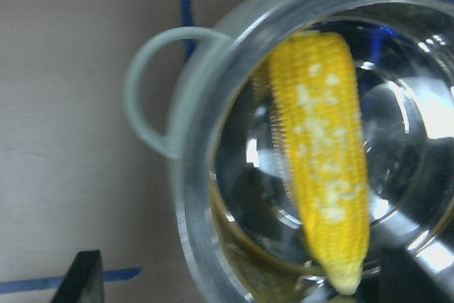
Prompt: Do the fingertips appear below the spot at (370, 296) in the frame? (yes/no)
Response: No.

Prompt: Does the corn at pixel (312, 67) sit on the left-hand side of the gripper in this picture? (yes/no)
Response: No.

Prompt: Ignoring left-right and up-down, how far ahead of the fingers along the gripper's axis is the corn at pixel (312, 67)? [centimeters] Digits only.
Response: 15.2

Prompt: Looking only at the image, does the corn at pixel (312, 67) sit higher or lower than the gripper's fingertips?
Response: Higher.

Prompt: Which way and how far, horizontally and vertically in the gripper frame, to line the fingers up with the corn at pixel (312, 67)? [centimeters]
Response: right: 6.1; up: 6.1

